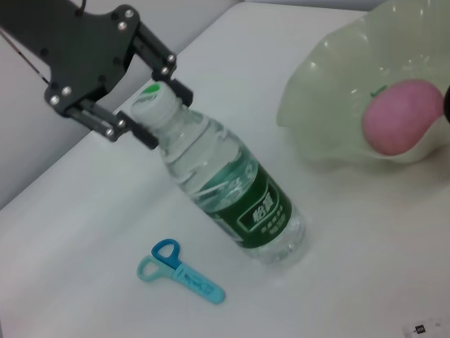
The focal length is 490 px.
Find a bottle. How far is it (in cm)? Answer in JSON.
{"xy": [211, 166], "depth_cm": 34.4}
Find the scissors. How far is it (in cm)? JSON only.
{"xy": [172, 268], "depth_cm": 48.2}
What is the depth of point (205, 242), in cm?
49.3
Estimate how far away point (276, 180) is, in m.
0.496
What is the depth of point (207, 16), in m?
0.880
